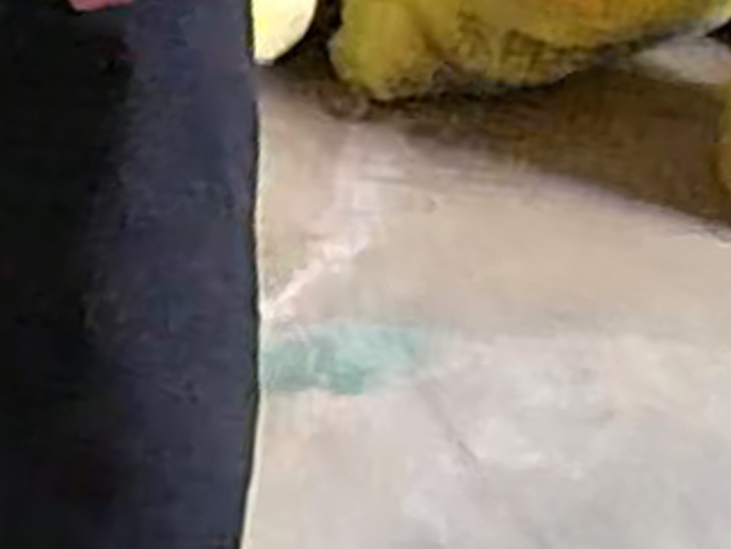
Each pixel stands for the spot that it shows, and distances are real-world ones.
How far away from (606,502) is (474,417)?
96 mm

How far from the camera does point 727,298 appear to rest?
123.1 cm

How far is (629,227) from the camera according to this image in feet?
4.129

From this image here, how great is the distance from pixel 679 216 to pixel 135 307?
774 mm

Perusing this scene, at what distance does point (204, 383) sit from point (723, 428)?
0.537 metres

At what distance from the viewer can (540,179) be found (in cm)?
128.3

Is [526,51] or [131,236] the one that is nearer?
[131,236]

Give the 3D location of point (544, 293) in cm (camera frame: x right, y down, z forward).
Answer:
(12.3, 1.3, 115.8)

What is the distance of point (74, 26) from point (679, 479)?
58.7 cm

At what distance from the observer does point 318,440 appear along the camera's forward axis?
38.86 inches

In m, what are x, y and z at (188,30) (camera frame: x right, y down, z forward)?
(-0.059, -0.081, 0.554)

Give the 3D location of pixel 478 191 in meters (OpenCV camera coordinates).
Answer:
(0.083, -0.062, 1.239)

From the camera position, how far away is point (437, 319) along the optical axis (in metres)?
1.105

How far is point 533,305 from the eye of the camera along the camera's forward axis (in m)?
1.142

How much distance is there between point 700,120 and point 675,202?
0.086 m

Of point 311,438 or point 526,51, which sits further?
point 526,51

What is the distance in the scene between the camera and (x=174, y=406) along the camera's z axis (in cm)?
60.7

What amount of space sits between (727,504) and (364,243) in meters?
0.340

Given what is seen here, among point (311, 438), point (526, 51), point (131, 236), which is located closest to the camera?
point (131, 236)

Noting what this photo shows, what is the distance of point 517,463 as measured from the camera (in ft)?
3.318

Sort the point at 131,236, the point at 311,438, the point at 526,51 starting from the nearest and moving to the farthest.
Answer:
the point at 131,236 < the point at 311,438 < the point at 526,51

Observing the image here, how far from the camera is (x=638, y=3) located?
1.394m
